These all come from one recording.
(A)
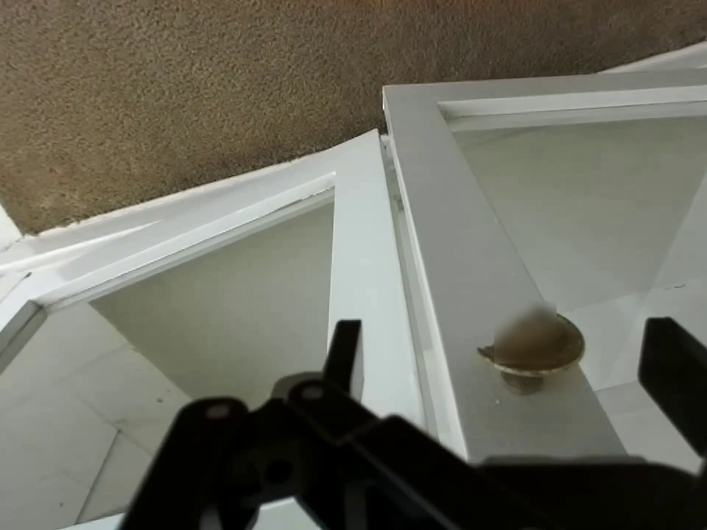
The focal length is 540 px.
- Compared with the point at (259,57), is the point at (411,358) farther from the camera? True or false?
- false
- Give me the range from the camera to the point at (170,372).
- 0.876 metres
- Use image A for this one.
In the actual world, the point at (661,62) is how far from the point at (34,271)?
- 0.857 metres
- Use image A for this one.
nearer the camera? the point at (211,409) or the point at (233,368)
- the point at (211,409)
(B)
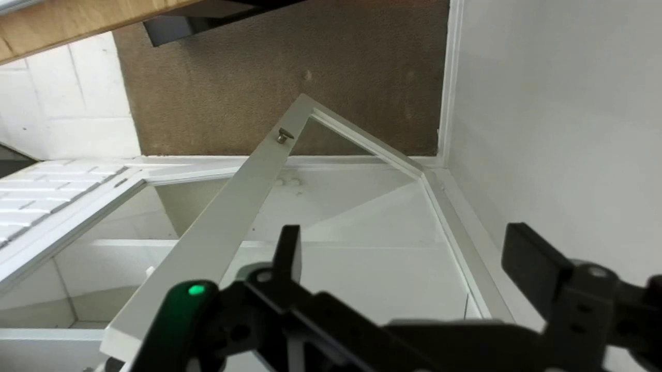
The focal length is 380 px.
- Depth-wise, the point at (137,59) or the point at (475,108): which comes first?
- the point at (475,108)
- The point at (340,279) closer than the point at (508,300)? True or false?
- false
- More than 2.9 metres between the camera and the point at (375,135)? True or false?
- false
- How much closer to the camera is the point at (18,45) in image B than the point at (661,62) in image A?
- 0.150 metres
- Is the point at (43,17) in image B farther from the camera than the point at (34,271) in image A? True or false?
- false
